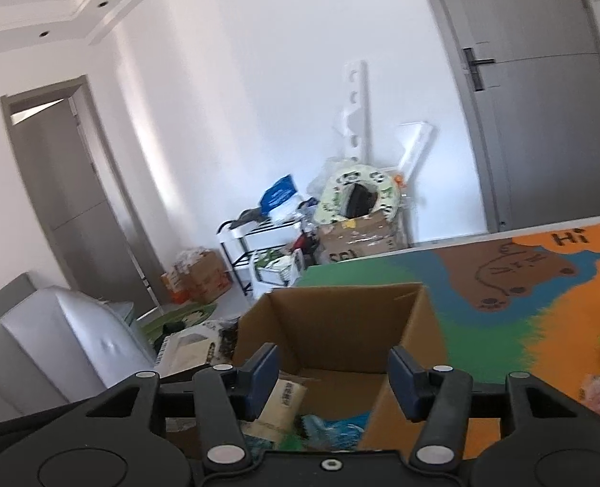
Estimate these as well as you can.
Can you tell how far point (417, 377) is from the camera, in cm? Close to 9.2 centimetres.
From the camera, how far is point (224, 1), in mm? That's 1790 millimetres.
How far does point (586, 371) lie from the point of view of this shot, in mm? Estimated at 216 millimetres.
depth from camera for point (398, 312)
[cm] About 27.9 centimetres.
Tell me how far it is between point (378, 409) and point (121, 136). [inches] Estimated: 112.5 inches.
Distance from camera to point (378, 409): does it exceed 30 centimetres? No
